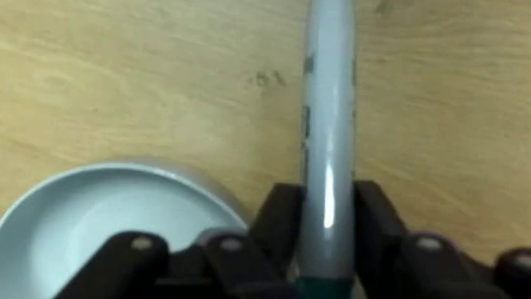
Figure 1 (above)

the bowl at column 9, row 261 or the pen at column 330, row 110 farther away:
The bowl
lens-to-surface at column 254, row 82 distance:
367 millimetres
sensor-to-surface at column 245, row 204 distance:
385 millimetres
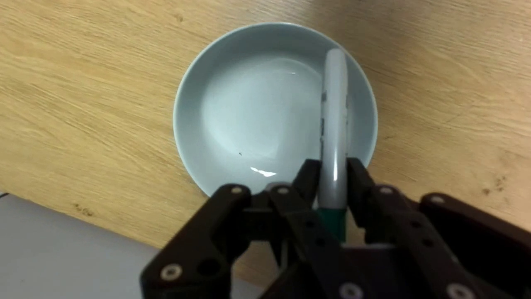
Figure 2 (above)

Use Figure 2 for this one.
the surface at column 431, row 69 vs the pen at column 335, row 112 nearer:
The pen at column 335, row 112
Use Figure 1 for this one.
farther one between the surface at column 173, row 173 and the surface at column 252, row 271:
The surface at column 173, row 173
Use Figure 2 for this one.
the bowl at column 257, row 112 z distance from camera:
330 millimetres
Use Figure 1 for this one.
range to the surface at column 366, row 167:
376 millimetres
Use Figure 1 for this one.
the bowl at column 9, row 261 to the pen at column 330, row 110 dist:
269 millimetres
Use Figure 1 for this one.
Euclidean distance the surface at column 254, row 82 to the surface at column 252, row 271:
263 millimetres
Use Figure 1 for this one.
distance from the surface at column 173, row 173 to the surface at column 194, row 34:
96 millimetres
